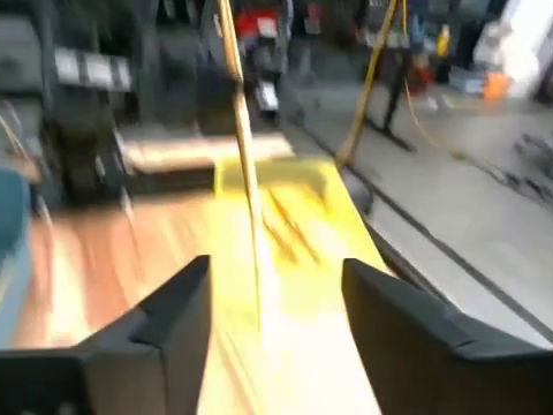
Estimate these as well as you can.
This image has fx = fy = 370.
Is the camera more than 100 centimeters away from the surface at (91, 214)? no
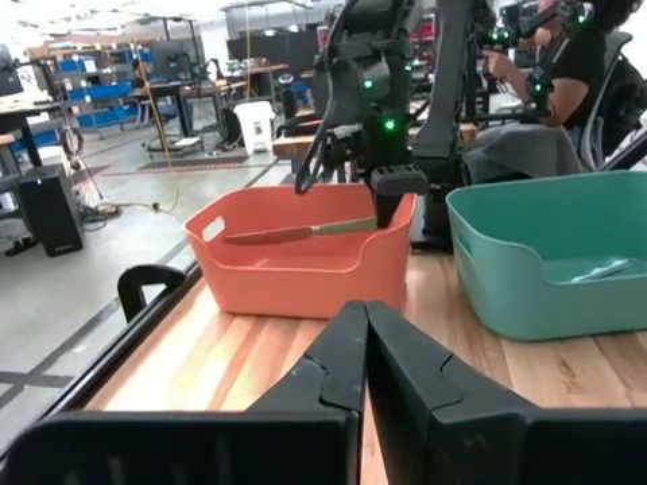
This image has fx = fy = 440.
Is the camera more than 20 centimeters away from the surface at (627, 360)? yes
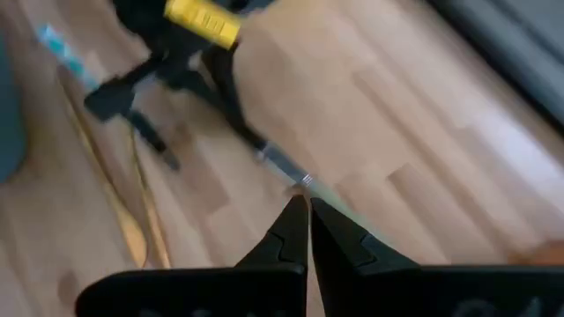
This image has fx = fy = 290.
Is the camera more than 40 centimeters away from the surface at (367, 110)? no
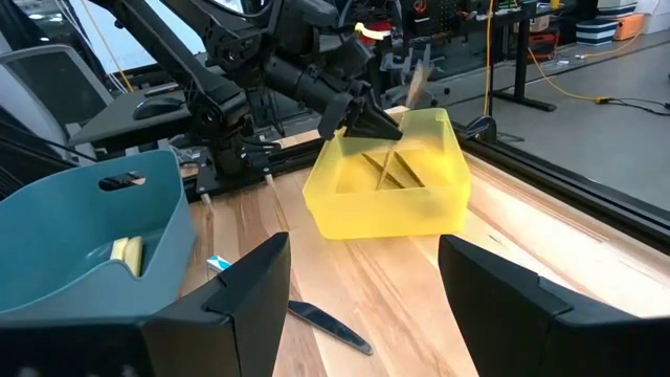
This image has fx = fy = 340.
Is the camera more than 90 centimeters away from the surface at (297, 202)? no
